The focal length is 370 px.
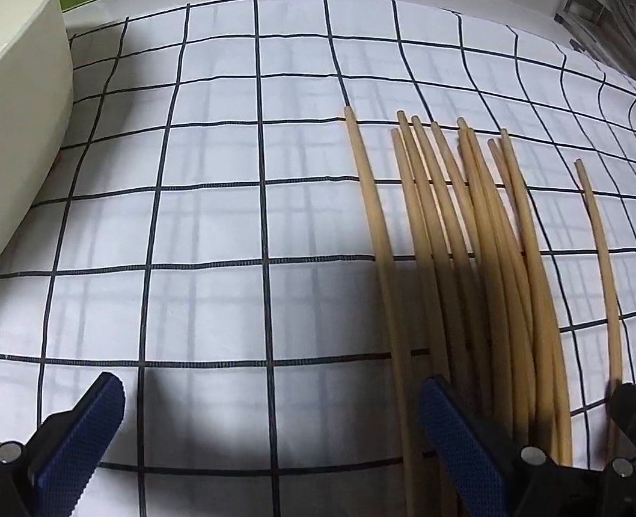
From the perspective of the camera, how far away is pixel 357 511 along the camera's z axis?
0.345 ft

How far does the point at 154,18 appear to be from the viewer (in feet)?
0.655

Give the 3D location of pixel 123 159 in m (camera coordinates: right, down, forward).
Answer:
(-0.094, -0.050, 0.158)

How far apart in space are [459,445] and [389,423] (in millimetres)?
40

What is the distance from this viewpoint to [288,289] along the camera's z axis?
13.8 cm

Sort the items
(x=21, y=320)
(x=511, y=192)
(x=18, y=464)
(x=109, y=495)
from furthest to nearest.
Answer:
(x=511, y=192), (x=21, y=320), (x=109, y=495), (x=18, y=464)

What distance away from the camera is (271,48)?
201mm

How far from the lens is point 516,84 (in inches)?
8.65

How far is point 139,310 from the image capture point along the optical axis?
0.128m

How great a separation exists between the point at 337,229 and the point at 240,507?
11.3 cm

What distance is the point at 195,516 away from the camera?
0.098 meters

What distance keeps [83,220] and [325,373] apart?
125mm

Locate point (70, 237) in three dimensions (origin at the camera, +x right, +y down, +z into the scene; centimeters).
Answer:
(-11.0, -1.0, 13.8)

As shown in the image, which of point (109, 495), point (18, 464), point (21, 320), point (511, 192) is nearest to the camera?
point (18, 464)

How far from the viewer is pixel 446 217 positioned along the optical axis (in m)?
0.159

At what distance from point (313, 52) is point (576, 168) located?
0.183 meters

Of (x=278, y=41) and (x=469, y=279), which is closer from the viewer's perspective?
(x=469, y=279)

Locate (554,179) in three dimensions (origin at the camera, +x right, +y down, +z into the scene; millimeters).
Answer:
(142, -48, 184)

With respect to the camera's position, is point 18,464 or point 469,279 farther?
point 469,279

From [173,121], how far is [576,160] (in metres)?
0.247

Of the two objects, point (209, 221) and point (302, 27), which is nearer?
point (209, 221)

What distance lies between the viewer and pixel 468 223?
0.159m

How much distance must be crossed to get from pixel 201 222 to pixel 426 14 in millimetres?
209
